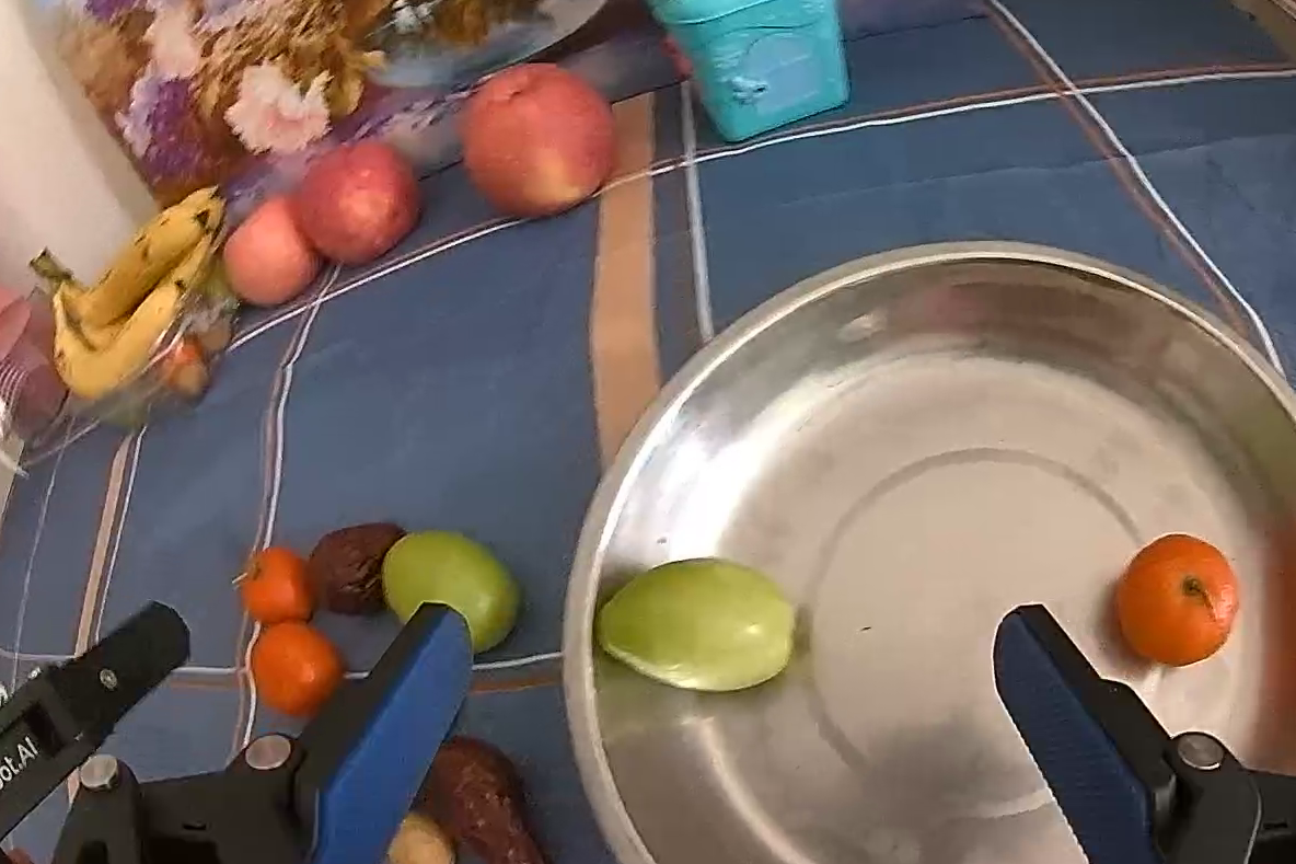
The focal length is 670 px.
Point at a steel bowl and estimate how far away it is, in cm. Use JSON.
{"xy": [950, 511], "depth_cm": 19.8}
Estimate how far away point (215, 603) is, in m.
0.259
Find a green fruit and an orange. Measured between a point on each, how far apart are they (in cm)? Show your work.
Green fruit: pixel (699, 625), depth ≈ 16.6 cm
Orange: pixel (1176, 598), depth ≈ 14.1 cm
Offset across the image ≈ 12.3 cm
Depth offset = 16.6 − 14.1 = 2.5 cm
Distance = √(offset across the image² + depth offset²) = √(12.3² + 2.5²) = 12.6 cm
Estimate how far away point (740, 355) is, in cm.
21.1
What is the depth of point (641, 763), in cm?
16.4
